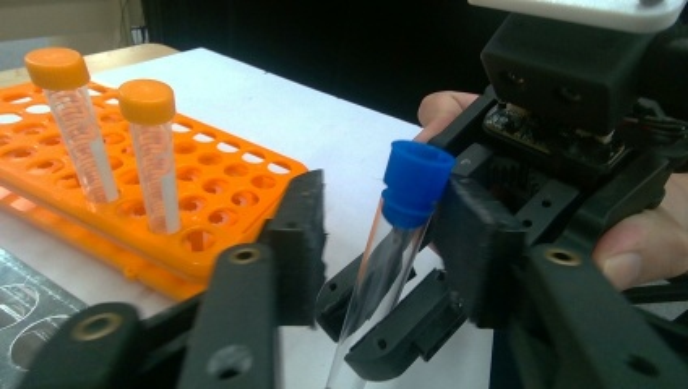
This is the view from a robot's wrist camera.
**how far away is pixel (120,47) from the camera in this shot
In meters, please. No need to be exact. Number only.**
1.58

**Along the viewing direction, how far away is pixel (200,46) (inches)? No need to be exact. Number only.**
53

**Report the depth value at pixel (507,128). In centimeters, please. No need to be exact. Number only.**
13

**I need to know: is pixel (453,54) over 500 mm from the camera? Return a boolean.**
true

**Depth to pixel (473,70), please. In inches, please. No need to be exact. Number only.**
37

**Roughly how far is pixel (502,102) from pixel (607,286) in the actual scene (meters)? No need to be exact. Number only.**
0.09

